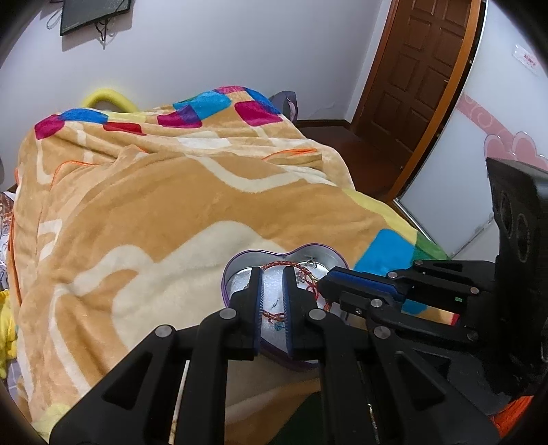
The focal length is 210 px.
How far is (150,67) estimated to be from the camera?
2.463 feet

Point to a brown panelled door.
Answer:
[425, 65]

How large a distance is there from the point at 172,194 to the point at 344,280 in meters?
0.174

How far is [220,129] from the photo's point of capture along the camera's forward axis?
48.7cm

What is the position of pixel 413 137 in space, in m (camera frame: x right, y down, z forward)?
(1.127, -0.681, 1.341)

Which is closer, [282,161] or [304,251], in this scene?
[304,251]

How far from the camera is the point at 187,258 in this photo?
171 mm

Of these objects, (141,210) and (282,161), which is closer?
(141,210)

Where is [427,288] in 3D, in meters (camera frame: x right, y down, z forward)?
(0.100, 0.044, 0.106)

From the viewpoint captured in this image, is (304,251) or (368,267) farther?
(368,267)

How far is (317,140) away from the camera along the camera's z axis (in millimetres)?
1615

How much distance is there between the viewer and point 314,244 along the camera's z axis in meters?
0.174

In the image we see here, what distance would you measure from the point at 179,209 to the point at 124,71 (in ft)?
3.779

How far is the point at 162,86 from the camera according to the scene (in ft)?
2.901

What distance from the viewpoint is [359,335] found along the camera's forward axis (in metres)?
0.068

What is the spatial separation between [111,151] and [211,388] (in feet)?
1.403

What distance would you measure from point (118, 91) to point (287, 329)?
1311 millimetres

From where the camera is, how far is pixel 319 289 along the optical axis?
0.461 ft
